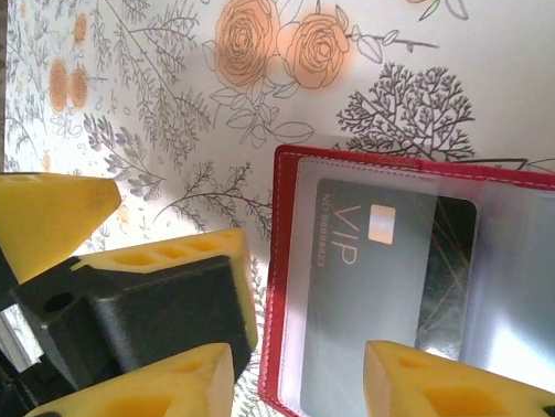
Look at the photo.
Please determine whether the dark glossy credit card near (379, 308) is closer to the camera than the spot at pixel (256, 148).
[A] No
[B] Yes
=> [B] Yes
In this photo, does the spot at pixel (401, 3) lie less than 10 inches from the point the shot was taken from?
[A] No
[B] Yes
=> [B] Yes
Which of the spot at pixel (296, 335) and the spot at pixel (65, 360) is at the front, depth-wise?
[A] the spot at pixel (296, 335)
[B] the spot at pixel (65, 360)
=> [B] the spot at pixel (65, 360)
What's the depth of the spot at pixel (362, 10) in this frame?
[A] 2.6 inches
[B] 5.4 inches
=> [B] 5.4 inches
